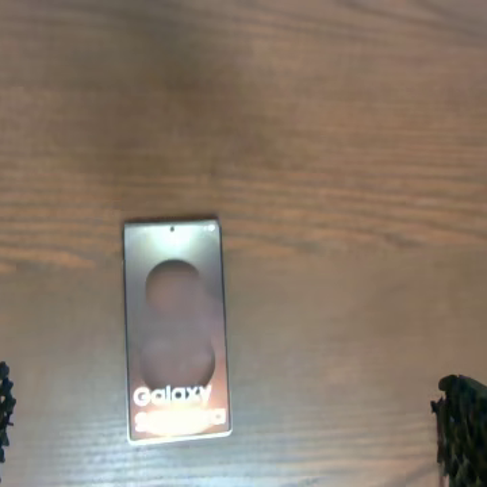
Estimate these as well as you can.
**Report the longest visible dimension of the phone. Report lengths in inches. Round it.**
6 inches

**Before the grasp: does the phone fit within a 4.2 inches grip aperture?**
Yes

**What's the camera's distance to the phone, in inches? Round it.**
13 inches

